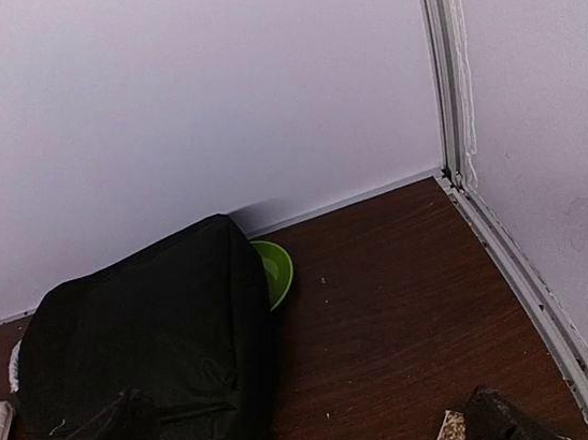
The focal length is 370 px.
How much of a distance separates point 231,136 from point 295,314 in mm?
263

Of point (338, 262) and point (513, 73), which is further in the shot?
point (338, 262)

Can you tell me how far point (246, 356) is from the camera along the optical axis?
344 millimetres

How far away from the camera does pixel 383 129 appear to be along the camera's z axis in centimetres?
53.1

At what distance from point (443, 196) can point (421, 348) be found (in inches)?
9.98

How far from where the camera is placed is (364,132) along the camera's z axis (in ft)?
1.74

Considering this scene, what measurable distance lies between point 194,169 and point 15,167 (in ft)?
1.04

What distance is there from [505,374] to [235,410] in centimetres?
27.5

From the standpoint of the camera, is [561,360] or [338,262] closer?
[561,360]

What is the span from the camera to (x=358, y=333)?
1.353 ft

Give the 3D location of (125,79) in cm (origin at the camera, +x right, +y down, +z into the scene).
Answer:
(-22.8, -18.8, 43.0)

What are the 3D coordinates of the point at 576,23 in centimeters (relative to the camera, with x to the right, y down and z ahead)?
(22.4, -15.8, 19.8)

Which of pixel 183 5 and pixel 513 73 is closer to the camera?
pixel 513 73

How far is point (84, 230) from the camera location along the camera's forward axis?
22.68 inches

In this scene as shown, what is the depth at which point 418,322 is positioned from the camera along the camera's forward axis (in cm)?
39.4

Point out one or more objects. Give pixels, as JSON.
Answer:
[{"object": "green bowl", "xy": [274, 272]}]

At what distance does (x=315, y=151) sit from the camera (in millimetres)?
542

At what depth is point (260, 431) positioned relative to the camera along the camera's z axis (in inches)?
12.80
